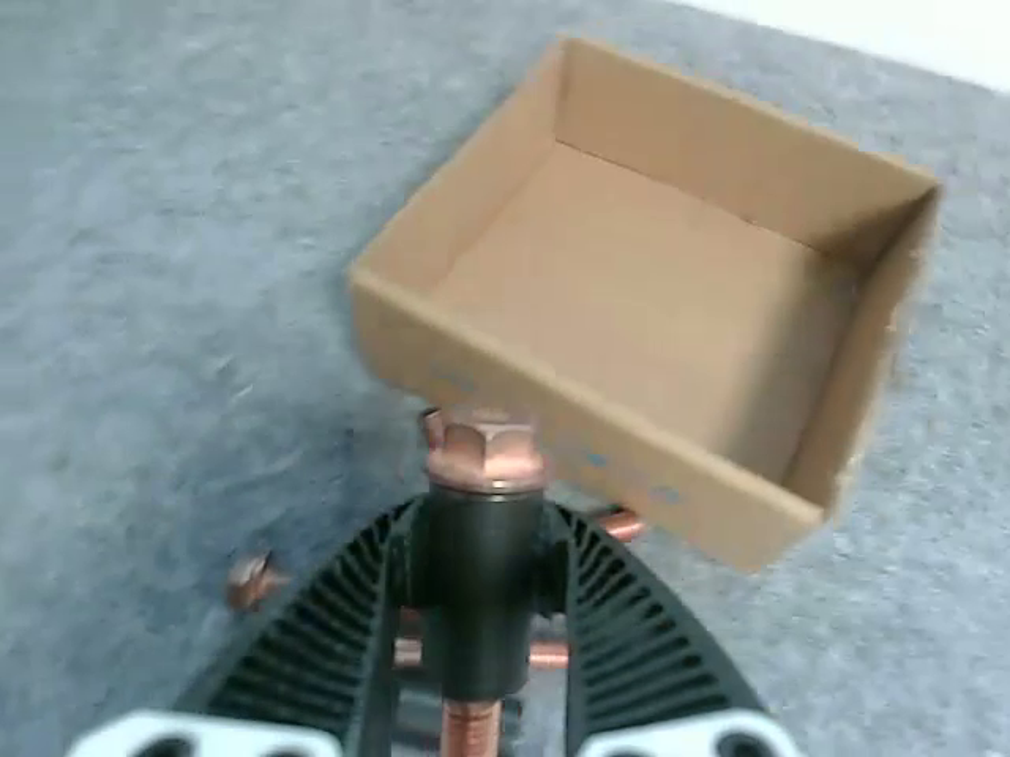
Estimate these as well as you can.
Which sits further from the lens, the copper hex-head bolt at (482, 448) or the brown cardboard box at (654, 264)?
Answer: The brown cardboard box
